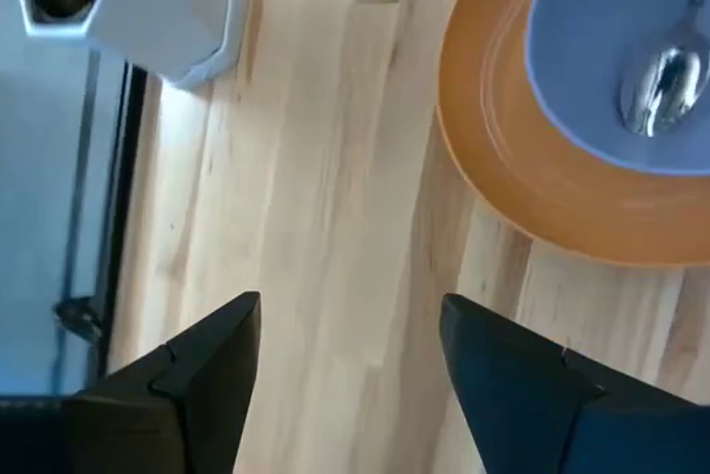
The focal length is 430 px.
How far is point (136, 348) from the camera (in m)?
0.481
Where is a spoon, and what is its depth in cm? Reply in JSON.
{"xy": [665, 78], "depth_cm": 25.7}
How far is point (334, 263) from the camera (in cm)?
37.0
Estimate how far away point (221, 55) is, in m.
0.396
